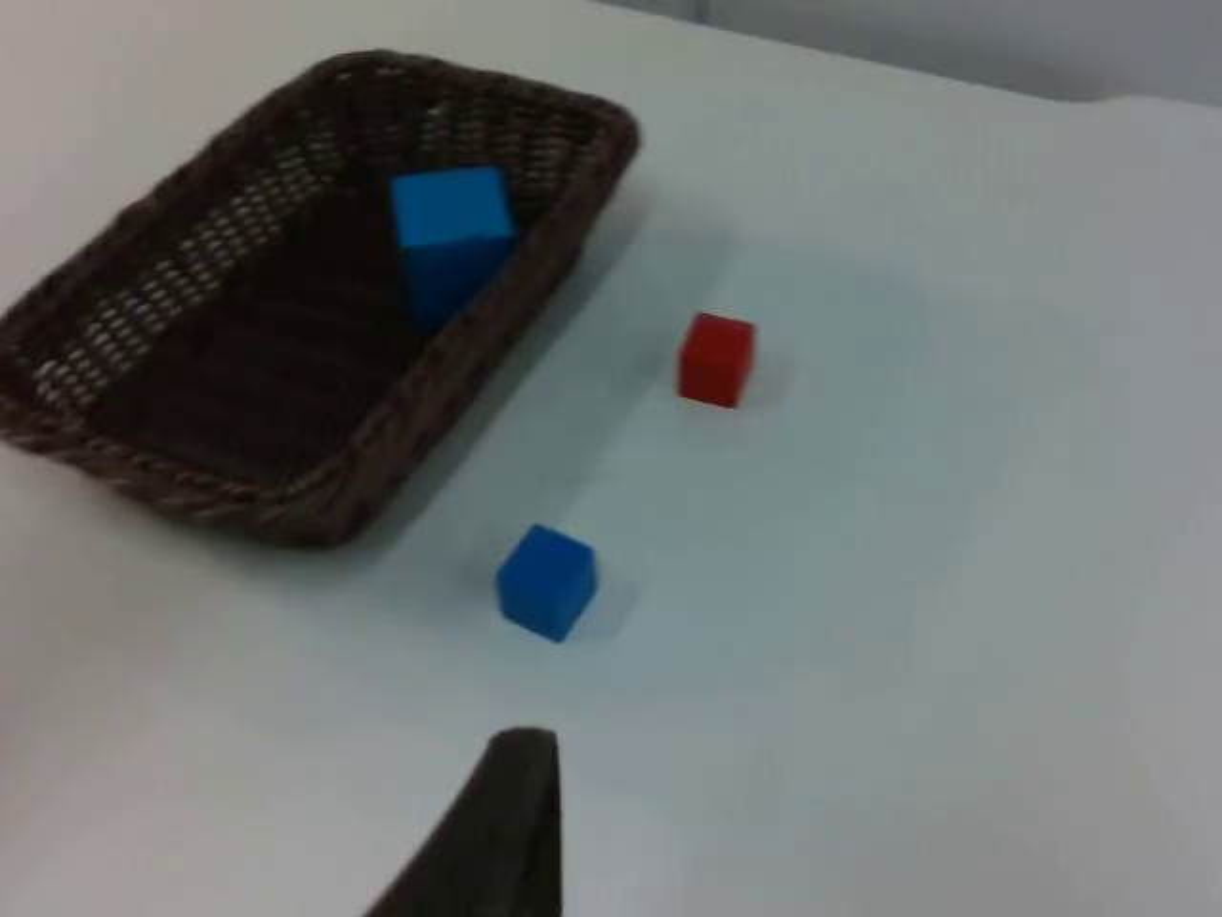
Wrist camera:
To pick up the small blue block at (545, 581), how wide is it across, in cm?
Approx. 3.6 cm
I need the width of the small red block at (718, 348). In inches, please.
Approx. 1.3 in
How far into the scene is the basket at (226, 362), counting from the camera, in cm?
Approx. 55.0 cm
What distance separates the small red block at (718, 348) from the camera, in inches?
Approx. 20.6 in
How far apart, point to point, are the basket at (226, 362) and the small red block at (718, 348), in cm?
Approx. 23.1 cm
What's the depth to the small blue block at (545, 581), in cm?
Approx. 44.2 cm
